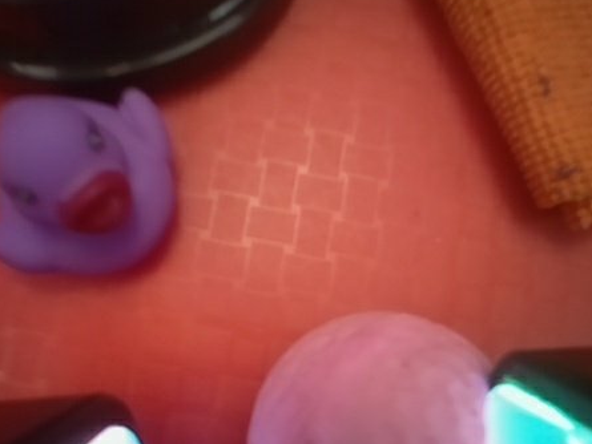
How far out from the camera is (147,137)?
0.078m

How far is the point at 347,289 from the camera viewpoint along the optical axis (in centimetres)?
8.3

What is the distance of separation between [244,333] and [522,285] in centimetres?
5.5

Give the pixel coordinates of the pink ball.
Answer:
(375, 439)

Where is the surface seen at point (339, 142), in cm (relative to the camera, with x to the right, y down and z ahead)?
(0.9, -1.6, 9.0)

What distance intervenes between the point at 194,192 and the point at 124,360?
1.35 inches

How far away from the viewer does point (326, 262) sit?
3.31 inches

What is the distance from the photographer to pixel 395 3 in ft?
0.323

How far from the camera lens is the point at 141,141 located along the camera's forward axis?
77mm

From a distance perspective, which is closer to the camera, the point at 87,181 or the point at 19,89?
the point at 87,181

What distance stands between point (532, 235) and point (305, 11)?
6.7 cm

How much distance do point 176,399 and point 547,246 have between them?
0.257 ft

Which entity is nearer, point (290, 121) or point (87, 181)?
point (87, 181)

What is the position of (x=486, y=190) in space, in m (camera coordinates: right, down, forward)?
(0.039, -0.007, 0.089)

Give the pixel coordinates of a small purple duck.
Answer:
(76, 185)

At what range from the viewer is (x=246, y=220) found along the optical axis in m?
0.086

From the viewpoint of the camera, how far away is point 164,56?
8.4cm

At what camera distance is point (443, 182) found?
0.291 feet
